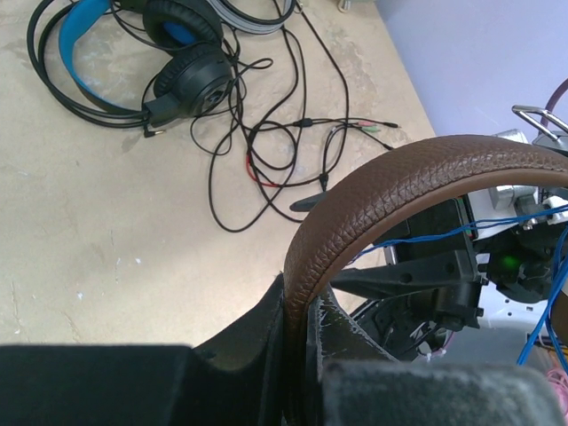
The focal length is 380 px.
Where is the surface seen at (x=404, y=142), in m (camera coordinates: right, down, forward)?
(0.240, -0.140, 0.739)

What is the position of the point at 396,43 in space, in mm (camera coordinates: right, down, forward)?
(247, -370, 813)

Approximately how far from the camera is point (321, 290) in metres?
0.107

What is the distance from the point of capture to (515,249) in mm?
315

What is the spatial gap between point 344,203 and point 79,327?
17.77 inches

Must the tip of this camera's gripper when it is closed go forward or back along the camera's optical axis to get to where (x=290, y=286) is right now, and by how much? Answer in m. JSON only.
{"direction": "back", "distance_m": 0.041}

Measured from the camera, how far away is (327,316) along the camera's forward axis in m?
0.097

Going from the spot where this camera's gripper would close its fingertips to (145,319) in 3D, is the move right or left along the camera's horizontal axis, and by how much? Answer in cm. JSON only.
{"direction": "left", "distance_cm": 17.8}

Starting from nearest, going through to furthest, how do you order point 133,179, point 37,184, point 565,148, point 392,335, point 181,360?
point 181,360
point 565,148
point 37,184
point 133,179
point 392,335

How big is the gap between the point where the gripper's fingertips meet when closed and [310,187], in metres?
0.483

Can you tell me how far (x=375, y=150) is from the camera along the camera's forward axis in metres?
0.702

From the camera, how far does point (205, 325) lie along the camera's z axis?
0.516m

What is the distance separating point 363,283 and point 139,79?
423 mm

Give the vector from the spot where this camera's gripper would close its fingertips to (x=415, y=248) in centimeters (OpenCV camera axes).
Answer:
(9.3, 0.1, 13.7)

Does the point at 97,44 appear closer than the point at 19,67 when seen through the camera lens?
No

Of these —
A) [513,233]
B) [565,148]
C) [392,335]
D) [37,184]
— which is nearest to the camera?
[565,148]

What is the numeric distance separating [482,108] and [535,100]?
10.1 centimetres

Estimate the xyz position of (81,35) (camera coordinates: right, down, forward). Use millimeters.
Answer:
(-250, -221, 503)

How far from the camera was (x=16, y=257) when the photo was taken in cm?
44.5

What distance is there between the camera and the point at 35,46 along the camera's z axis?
1.604 feet

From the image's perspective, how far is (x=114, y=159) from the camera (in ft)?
1.657

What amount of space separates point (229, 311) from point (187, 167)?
20.7 cm

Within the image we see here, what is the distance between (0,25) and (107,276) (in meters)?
0.315

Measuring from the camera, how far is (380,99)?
73.0 centimetres

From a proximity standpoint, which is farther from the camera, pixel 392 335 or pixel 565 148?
pixel 392 335

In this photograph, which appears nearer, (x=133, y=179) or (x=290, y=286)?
(x=290, y=286)

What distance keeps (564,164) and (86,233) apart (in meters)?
0.492
